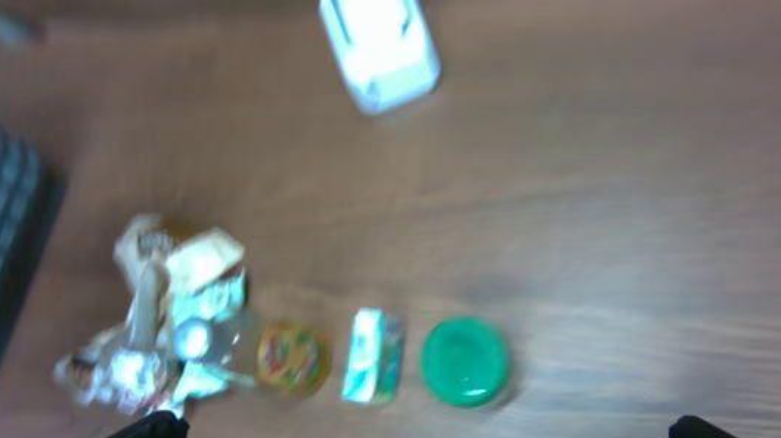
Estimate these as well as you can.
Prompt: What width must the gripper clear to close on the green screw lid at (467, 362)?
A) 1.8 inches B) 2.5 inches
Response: B

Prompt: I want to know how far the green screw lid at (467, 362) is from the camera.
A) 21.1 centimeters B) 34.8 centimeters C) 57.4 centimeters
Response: B

